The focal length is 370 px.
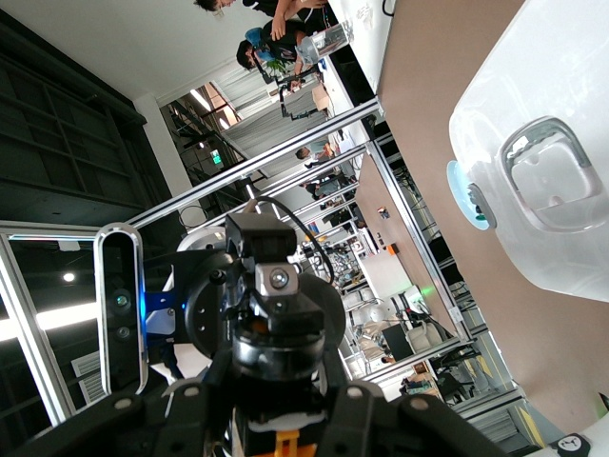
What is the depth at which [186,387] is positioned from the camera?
118mm

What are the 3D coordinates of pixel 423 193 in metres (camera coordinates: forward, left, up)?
(1.320, -0.420, 0.130)

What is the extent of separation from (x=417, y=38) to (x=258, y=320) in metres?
0.829

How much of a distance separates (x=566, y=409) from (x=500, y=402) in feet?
1.574

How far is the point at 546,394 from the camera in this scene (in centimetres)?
103.3

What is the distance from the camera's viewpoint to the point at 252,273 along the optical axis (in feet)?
0.514

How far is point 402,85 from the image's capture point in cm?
100.4

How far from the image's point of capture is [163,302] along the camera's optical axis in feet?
0.972

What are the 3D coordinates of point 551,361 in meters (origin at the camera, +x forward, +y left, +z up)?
(0.892, -0.598, -0.321)

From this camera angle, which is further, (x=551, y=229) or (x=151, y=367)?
(x=551, y=229)

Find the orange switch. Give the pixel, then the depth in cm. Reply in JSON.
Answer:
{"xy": [283, 443], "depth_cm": 12.8}

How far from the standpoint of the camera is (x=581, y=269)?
327 mm

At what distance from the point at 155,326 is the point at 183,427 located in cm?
21.9

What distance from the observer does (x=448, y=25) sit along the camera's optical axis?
0.645 meters

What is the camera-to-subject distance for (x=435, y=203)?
1.228 m

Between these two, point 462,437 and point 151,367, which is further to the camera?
point 151,367

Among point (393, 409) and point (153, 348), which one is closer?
point (393, 409)

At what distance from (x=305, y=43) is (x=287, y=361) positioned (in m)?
1.366
